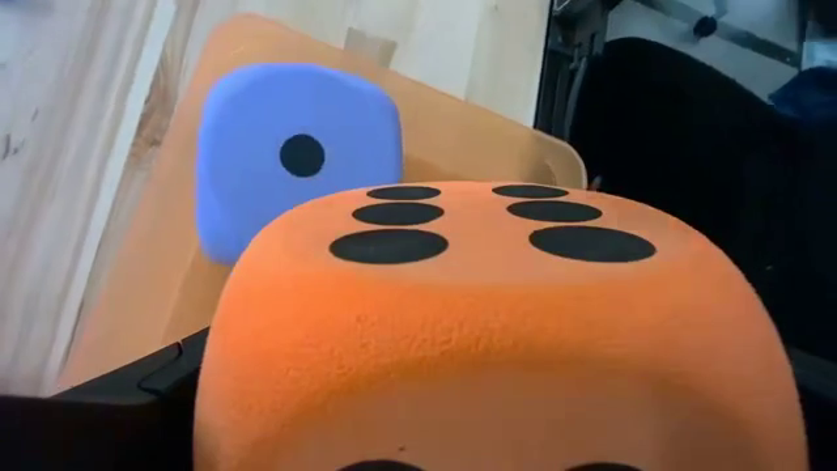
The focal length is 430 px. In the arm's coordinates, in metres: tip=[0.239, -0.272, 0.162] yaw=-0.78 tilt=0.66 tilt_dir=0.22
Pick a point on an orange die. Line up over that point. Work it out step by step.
Orange die: pixel (497, 326)
Spot straight below the gripper: (460, 312)
Gap right in the picture ≈ -0.019 m (measured in the arm's xy plane; from this camera angle, the point appears right of the landing spot)
Gap up in the picture ≈ -0.003 m
Picture right, in the arm's axes = (cos(yaw), sin(yaw)) = (cos(-0.78), sin(-0.78)) = (0.711, -0.703)
Picture up, in the arm's axes = (-sin(yaw), cos(yaw)) = (0.703, 0.711)
Move = gap right × picture right + gap up × picture up = -0.019 × (0.711, -0.703) + (-0.003) × (0.703, 0.711) = (-0.016, 0.011) m
Goal = tip + move = (0.239, -0.272) + (-0.016, 0.011) = (0.223, -0.261) m
Length of the move = √((-0.016)² + 0.011²) = 0.019 m
Lined up before the move (within 0.02 m)? 0.019 < 0.02, so yes
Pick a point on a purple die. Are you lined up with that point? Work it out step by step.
Purple die: pixel (300, 156)
Spot straight below the gripper: (460, 312)
Gap right in the picture ≈ -0.036 m
Gap up in the picture ≈ 0.065 m
Picture right, in the arm's axes = (cos(yaw), sin(yaw)) = (cos(-0.78), sin(-0.78)) = (0.711, -0.703)
Picture up, in the arm's axes = (-sin(yaw), cos(yaw)) = (0.703, 0.711)
Move = gap right × picture right + gap up × picture up = -0.036 × (0.711, -0.703) + 0.065 × (0.703, 0.711) = (0.020, 0.072) m
Goal = tip + move = (0.239, -0.272) + (0.020, 0.072) = (0.259, -0.200) m
Length of the move = √(0.020² + 0.072²) = 0.075 m
Lined up (within 0.02 m)? 0.075 ≥ 0.02, so no
